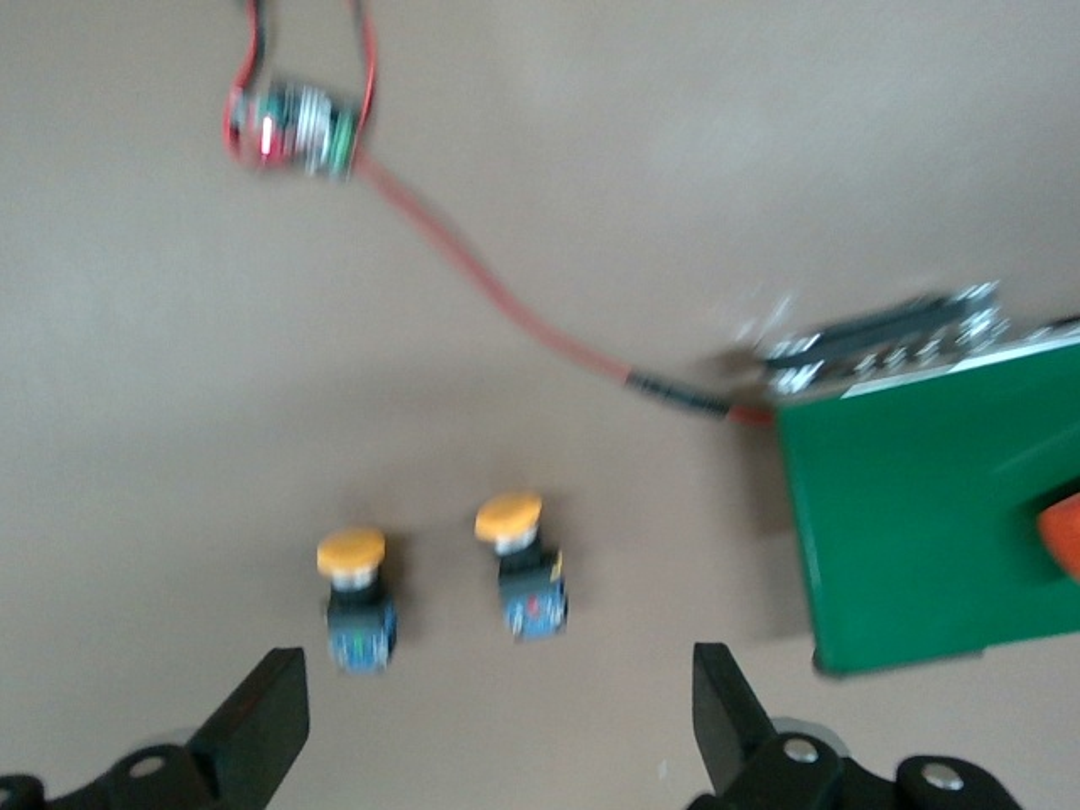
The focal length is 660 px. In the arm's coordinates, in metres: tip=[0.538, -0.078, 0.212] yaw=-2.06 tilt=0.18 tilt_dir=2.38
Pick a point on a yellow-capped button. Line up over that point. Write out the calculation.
Yellow-capped button: at (508, 515)
Spot straight below the gripper: (546, 418)
Gap right in the picture ≈ -0.021 m
Gap up in the picture ≈ -0.050 m
Picture right, in the arm's axes = (cos(yaw), sin(yaw)) = (cos(-2.06), sin(-2.06)) = (-0.470, -0.883)
Picture up, in the arm's axes = (-sin(yaw), cos(yaw)) = (0.883, -0.470)
Move = gap right × picture right + gap up × picture up = -0.021 × (-0.470, -0.883) + (-0.050) × (0.883, -0.470) = (-0.034, 0.042) m
New position = tip + move = (0.538, -0.078) + (-0.034, 0.042) = (0.504, -0.036) m
Length of the move = √((-0.034)² + 0.042²) = 0.054 m
Lined up to begin with (within 0.02 m)? 0.054 ≥ 0.02, so no
